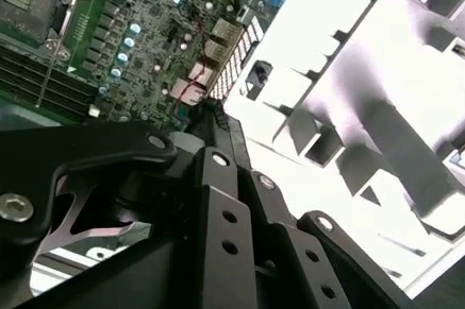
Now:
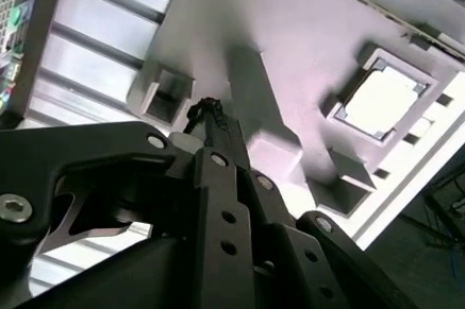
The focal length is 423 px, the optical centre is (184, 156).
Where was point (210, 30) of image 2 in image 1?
[356, 88]
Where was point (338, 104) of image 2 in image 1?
[455, 150]
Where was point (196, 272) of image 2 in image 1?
on the gripper
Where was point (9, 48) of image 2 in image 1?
hidden
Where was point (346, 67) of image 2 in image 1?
[462, 120]
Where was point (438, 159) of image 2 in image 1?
out of view
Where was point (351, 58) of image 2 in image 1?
out of view
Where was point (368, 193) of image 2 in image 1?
out of view
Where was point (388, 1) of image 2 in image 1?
out of view
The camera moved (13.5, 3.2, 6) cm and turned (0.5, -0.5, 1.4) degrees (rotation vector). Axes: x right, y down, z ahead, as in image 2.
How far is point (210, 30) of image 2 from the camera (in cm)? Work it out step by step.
Match in image 1: (356, 88)
Lens distortion: small
Without the rotation = (356, 88) rotated by (-0.5, 0.5, -1.4) degrees = (358, 87)
Disparity in x = 358 - 210 = 148 px
Pixels from centre = 358 - 184 = 174 px
Depth = (focal length * move right - pixels from centre * move ahead) / disparity = (423 * 13.5 - 174 * 6) / 148 = (5710.5 - 1044) / 148 = 4666.5 / 148 = 31.5 cm
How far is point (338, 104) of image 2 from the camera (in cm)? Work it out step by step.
Match in image 1: (455, 150)
Lens distortion: small
Without the rotation = (455, 150) rotated by (-0.5, 0.5, -1.4) degrees = (460, 147)
Disparity in x = 460 - 338 = 122 px
Pixels from centre = 460 - 184 = 276 px
Depth = (focal length * move right - pixels from centre * move ahead) / disparity = (423 * 13.5 - 276 * 6) / 122 = (5710.5 - 1656) / 122 = 4054.5 / 122 = 33.2 cm
